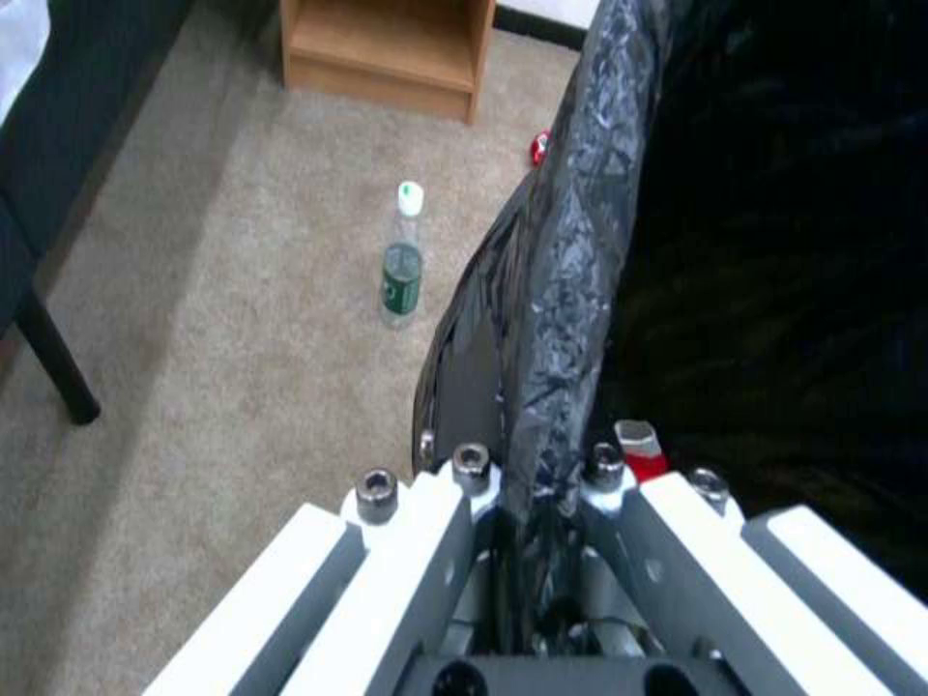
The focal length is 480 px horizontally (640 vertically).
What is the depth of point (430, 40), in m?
1.030
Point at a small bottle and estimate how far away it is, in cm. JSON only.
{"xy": [401, 257], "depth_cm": 65.4}
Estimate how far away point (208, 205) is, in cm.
74.2
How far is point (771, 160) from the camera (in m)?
0.172
